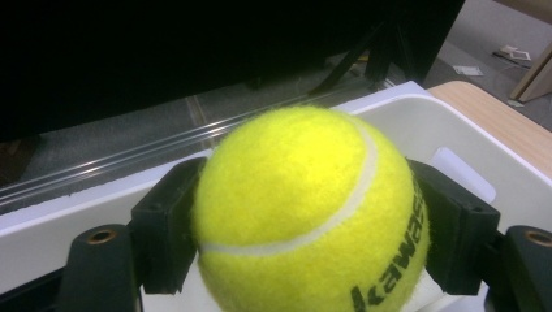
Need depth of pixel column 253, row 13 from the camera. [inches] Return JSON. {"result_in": 37.0}
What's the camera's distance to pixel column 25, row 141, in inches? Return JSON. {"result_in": 42.7}
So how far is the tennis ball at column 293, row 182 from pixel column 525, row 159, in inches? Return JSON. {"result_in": 13.5}
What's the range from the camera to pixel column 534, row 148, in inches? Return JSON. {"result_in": 11.8}
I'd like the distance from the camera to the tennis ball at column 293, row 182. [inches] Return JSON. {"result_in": 2.4}
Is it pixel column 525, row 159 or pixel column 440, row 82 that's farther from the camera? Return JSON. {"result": "pixel column 440, row 82"}
